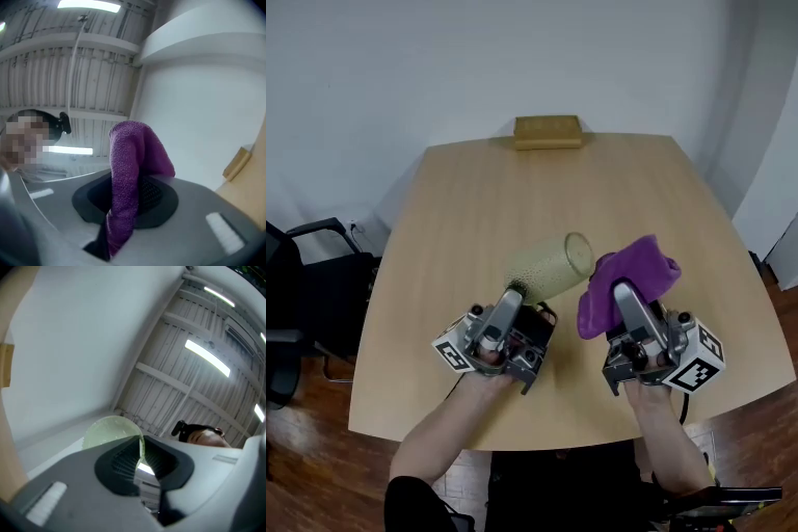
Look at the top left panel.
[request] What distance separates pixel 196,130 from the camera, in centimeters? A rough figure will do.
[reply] About 65 cm.
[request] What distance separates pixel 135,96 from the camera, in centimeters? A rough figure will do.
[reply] About 147 cm.
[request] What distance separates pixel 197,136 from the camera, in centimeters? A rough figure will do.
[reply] About 64 cm.
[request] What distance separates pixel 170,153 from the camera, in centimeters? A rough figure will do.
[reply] About 91 cm.
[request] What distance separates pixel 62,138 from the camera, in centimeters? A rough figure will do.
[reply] About 165 cm.
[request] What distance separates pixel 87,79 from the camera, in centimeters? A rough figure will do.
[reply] About 126 cm.
